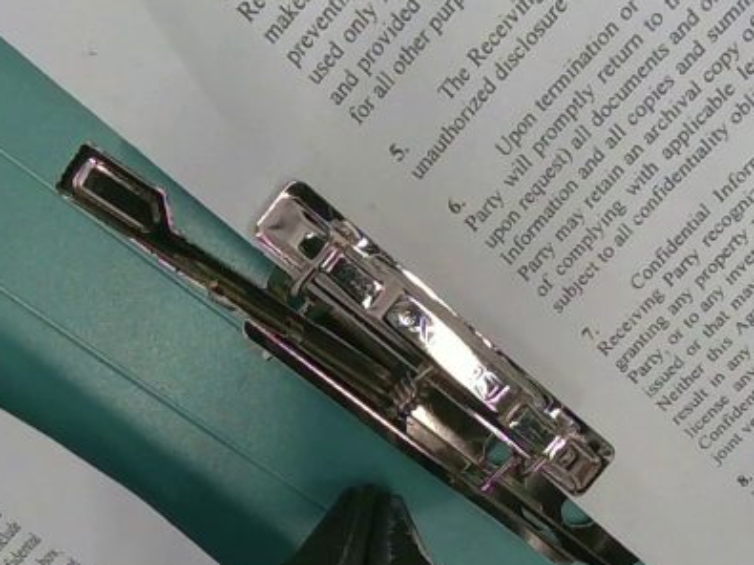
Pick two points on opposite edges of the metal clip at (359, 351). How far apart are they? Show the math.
Physical span ≈ 2.6 cm
Endpoints: (328, 392), (417, 277)
Span in pixels = sqrt((417 - 328)^2 + (392 - 277)^2) = 145 px
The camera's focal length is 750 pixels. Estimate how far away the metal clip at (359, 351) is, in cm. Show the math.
Distance from the camera = focal length * physical span / span in pixels = 750 * 2.6 / 145 = 13.4 cm
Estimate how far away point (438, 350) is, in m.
0.136
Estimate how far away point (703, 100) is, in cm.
12.6
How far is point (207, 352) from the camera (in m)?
0.136
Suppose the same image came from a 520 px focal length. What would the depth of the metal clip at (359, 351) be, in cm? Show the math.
Distance from the camera = focal length * physical span / span in pixels = 520 * 2.6 / 145 = 9.3 cm
